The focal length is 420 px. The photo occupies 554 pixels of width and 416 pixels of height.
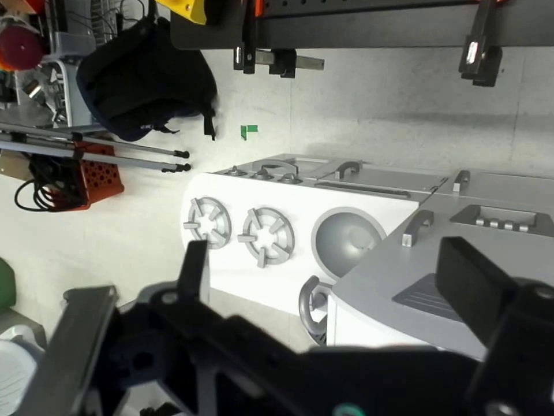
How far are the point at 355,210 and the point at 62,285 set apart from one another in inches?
85.44

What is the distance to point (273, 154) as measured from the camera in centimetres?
145.3

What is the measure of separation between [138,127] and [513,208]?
1.073m

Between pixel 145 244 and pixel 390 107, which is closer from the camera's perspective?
pixel 390 107

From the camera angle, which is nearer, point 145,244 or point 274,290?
point 274,290

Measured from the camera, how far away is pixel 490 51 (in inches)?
17.58

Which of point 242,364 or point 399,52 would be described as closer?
point 242,364

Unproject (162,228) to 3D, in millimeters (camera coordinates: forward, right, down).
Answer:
(1835, -505, 90)

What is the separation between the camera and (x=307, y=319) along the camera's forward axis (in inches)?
31.12

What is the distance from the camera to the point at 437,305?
0.434 m

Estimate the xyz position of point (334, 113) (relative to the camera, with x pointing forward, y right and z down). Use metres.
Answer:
(1.304, 0.173, -0.288)

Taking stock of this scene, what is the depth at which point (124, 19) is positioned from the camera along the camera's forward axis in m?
1.627

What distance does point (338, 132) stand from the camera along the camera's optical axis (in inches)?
51.79

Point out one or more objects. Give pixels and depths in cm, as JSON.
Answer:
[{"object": "panel", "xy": [387, 271], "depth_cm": 51.8}]

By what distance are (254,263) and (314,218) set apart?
20.6 centimetres

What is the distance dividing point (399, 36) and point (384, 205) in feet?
1.339

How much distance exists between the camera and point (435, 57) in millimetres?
1126

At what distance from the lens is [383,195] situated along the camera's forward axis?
844 millimetres
